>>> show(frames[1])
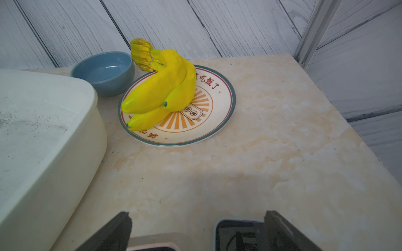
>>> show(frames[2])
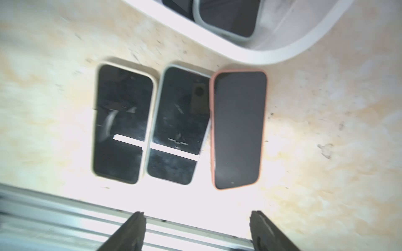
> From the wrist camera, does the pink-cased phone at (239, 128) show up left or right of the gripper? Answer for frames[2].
right
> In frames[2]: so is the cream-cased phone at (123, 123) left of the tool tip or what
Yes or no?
yes
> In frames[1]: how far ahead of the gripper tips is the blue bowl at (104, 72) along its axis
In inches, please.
11.0 inches
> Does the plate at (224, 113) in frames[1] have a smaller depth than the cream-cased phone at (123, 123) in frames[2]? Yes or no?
no
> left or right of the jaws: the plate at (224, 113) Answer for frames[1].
right
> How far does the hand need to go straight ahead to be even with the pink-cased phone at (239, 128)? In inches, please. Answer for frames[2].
4.4 inches
